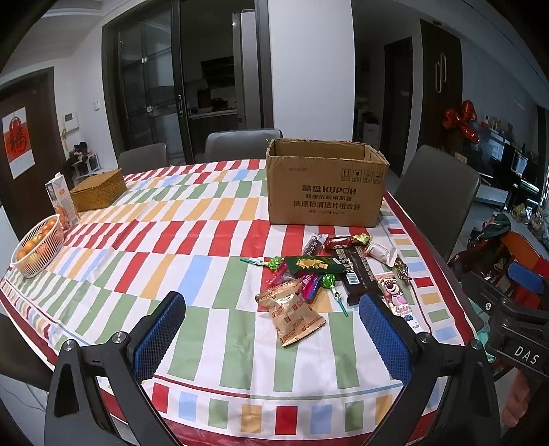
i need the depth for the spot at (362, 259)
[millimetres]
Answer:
331 mm
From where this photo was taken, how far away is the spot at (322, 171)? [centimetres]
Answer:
35.7 cm
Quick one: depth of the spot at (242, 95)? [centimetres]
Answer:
148.7 cm
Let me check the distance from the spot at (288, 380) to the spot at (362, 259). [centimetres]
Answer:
22.6 cm
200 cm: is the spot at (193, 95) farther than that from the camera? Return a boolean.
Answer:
true
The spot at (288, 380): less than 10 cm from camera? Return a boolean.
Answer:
false
